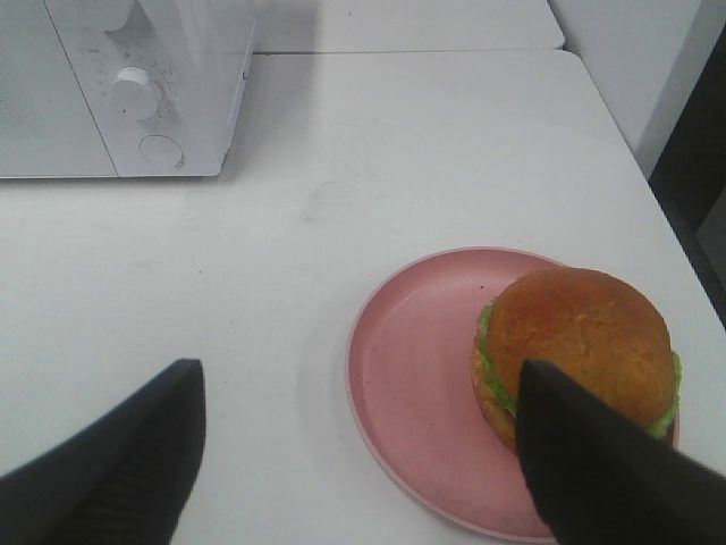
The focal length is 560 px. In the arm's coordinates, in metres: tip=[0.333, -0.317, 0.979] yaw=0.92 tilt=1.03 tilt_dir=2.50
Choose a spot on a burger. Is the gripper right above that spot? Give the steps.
Burger: pixel (576, 352)
Spot straight below the gripper: below the picture
Gap right in the picture: about 0.111 m
Gap up in the picture: about 0.088 m
Picture right, in the arm's axes = (cos(yaw), sin(yaw)) = (cos(0.92), sin(0.92)) = (0.606, 0.796)
Picture up, in the arm's axes = (-sin(yaw), cos(yaw)) = (-0.796, 0.606)
Move = gap right * picture right + gap up * picture up = 0.111 * (0.606, 0.796) + 0.088 * (-0.796, 0.606) = (-0.003, 0.142) m
New position = tip + move = (0.333, -0.317) + (-0.003, 0.142) = (0.330, -0.175) m
Distance to move = sqrt((-0.003)^2 + 0.142^2) = 0.142 m
Lined up (within 0.02 m)? 0.142 >= 0.02, so no
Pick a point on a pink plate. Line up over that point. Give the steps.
Pink plate: pixel (414, 374)
Spot straight below the gripper: below the picture
Gap right in the picture: about 0.037 m
Gap up in the picture: about 0.124 m
Picture right, in the arm's axes = (cos(yaw), sin(yaw)) = (cos(0.92), sin(0.92)) = (0.606, 0.796)
Picture up, in the arm's axes = (-sin(yaw), cos(yaw)) = (-0.796, 0.606)
Move = gap right * picture right + gap up * picture up = 0.037 * (0.606, 0.796) + 0.124 * (-0.796, 0.606) = (-0.076, 0.105) m
New position = tip + move = (0.333, -0.317) + (-0.076, 0.105) = (0.257, -0.212) m
Distance to move = sqrt((-0.076)^2 + 0.105^2) = 0.130 m
Lined up to begin with (within 0.02 m)? 0.130 >= 0.02, so no
